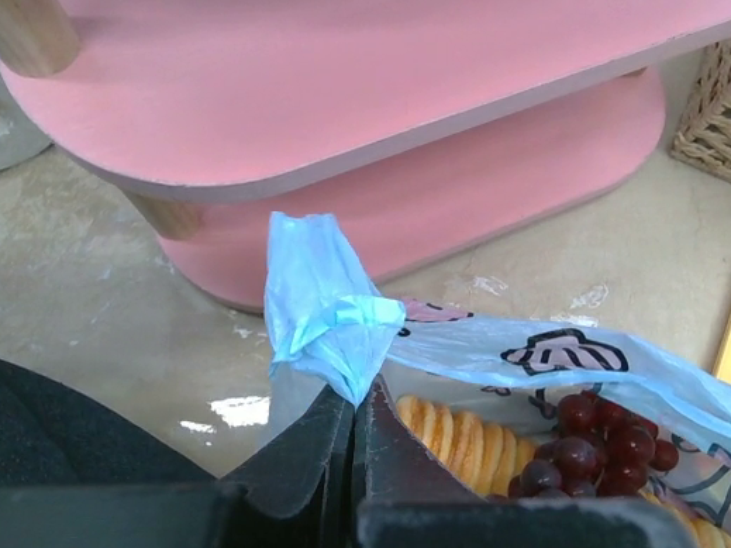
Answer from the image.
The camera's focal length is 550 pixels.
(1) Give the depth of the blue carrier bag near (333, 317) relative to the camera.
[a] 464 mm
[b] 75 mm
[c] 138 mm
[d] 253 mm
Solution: c
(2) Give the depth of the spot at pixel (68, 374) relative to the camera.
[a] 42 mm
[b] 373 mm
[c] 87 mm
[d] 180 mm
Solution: b
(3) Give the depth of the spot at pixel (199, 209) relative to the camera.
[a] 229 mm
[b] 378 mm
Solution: b
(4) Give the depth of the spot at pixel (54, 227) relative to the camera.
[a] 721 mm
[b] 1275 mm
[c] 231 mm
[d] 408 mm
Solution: d
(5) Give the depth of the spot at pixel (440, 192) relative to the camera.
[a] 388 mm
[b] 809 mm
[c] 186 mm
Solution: a
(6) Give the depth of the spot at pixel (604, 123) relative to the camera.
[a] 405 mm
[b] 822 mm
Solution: a
